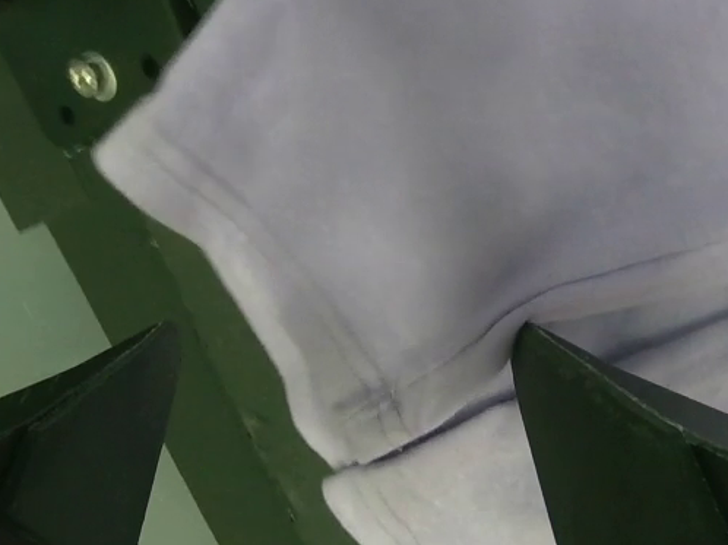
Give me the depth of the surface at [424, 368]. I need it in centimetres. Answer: About 16.1 cm.
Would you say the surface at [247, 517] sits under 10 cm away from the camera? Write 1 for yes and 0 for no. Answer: 0
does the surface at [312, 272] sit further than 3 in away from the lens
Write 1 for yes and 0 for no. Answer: 1
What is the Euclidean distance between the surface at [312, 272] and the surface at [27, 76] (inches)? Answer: Somewhere around 4.7 in.
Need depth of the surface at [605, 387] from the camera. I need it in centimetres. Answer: Looks like 9.8 cm.
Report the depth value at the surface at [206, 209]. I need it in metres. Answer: I'd estimate 0.162 m.
